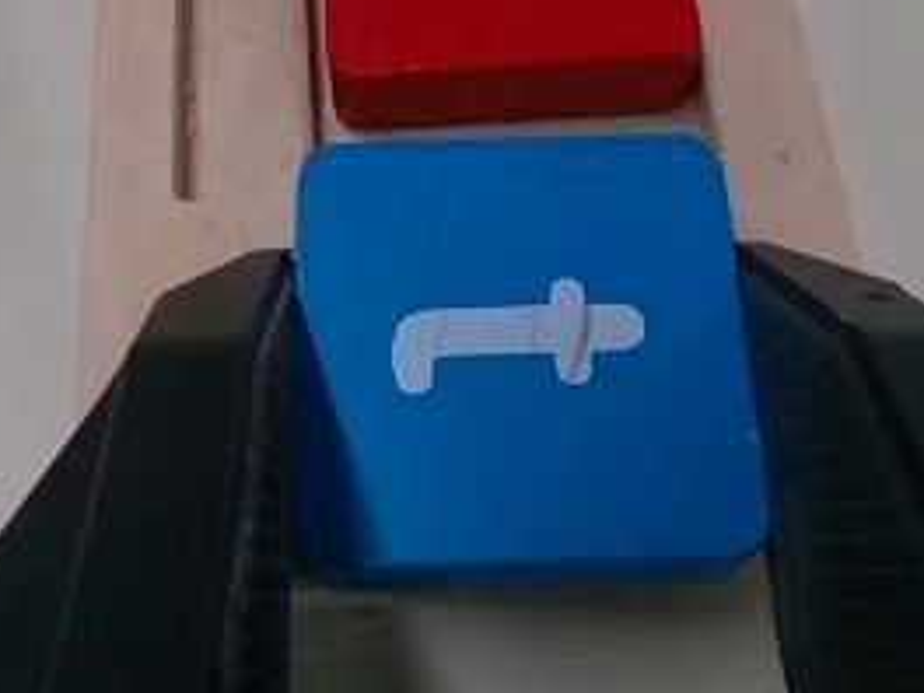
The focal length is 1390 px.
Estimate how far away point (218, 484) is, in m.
0.069
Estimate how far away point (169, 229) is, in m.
0.114
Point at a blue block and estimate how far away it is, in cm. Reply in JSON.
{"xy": [526, 411], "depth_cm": 8.9}
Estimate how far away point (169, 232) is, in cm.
11.4
